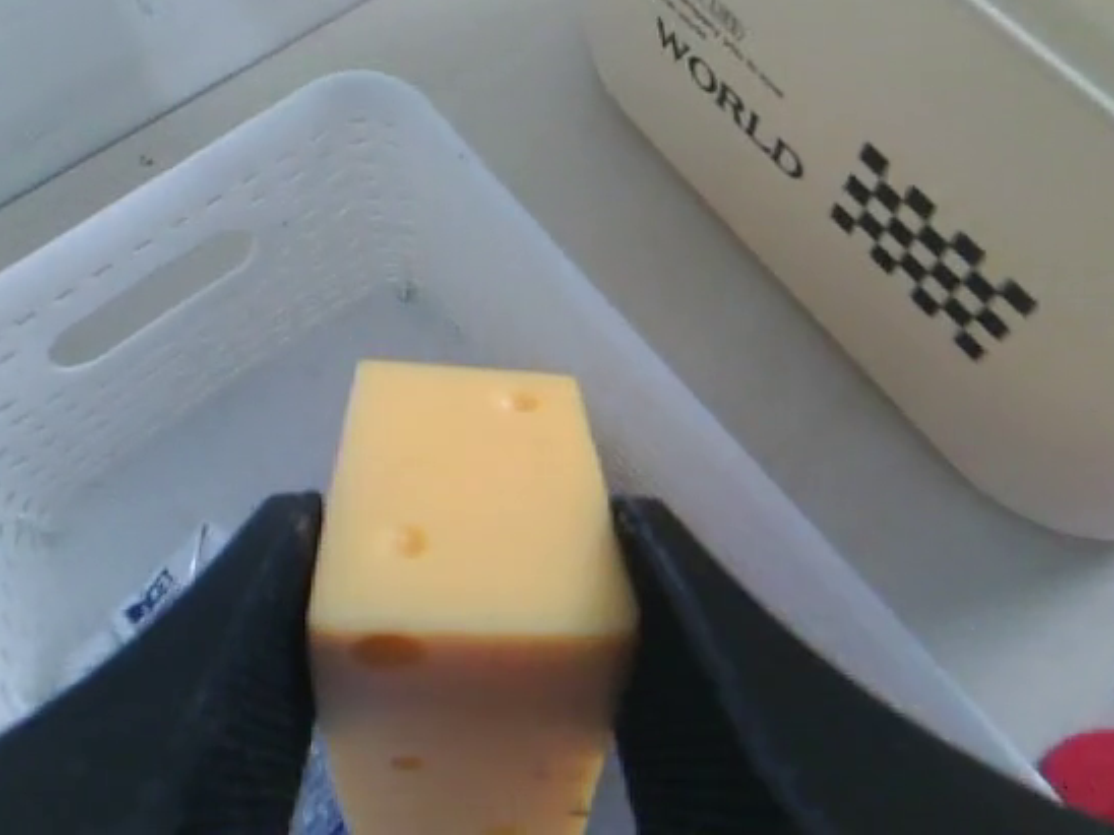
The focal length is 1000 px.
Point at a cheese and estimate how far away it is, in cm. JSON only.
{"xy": [472, 612], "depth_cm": 9.9}
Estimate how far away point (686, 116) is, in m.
0.276
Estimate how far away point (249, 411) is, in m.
0.282
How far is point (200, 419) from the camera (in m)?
0.282
